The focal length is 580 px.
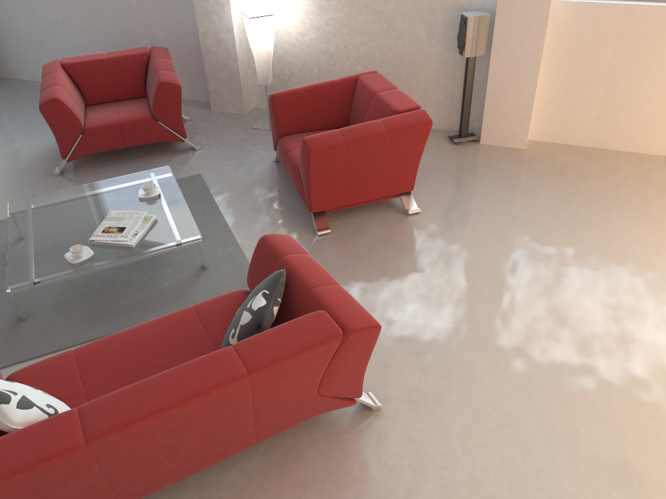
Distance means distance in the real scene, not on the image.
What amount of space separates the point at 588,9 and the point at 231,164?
3.15 m

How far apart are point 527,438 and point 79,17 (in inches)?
242

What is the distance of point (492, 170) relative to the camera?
4824 millimetres

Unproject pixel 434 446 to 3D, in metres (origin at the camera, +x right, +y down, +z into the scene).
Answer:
(0.48, 0.93, 2.72)

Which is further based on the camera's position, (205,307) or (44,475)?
(205,307)

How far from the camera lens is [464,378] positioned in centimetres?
304

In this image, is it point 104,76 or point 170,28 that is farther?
point 170,28

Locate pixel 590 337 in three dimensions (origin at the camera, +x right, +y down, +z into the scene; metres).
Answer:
(1.45, 0.50, 3.24)

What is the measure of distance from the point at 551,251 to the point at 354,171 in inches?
57.1

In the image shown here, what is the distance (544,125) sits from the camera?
5.12 meters

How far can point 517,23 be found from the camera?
14.9 feet

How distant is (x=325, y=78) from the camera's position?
5.64 metres

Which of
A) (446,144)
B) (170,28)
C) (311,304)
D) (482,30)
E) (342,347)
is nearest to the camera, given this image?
(342,347)

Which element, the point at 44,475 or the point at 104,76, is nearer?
the point at 44,475

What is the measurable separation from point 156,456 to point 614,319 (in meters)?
2.61

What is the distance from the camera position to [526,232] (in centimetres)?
408

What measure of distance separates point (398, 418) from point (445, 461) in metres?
0.31

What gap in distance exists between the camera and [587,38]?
4.61 metres

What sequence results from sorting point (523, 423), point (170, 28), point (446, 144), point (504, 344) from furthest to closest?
point (170, 28)
point (446, 144)
point (504, 344)
point (523, 423)

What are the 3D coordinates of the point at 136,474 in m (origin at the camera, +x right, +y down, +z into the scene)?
(-0.76, 0.87, 2.22)

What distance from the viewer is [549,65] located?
4.82 metres

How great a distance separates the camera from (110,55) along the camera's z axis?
5.37 metres

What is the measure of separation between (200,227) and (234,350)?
218cm
